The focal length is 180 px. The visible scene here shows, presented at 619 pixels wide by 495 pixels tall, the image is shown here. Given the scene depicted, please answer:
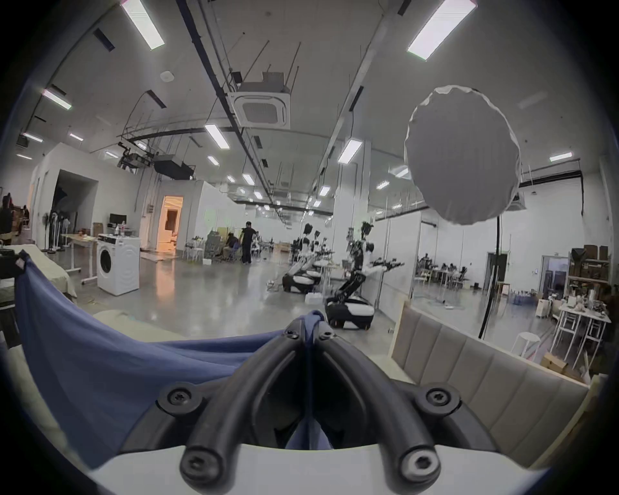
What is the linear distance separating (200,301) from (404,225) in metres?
3.566

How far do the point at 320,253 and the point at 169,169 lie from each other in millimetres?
6465

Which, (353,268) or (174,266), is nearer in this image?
(353,268)

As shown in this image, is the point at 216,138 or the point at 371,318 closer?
the point at 371,318

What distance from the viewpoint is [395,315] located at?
2671mm

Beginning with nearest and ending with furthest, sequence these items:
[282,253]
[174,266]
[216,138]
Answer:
[216,138]
[174,266]
[282,253]

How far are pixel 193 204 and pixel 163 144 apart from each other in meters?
3.181

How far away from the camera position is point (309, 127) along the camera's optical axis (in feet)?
18.522

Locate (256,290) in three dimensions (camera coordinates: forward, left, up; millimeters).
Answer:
(3772, 1144, -919)

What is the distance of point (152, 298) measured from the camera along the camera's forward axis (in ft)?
6.951

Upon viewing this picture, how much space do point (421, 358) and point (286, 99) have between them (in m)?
3.421

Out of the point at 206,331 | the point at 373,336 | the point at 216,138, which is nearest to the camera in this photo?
the point at 206,331

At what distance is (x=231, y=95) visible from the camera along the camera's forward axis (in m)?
2.121

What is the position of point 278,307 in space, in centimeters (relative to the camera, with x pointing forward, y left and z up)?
(298.5, 52.1, -102.3)

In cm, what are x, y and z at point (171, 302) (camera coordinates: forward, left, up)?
(223.0, 211.5, -84.2)

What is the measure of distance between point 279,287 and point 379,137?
600.0 cm

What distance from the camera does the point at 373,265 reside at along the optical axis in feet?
8.395

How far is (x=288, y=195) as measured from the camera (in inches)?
339.11

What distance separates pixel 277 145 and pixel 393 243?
21.698ft

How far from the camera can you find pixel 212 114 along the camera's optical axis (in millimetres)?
4562

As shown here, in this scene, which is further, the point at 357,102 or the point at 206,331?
the point at 357,102

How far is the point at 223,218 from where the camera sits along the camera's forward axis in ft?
24.565

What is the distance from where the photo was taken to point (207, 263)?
556.5 centimetres
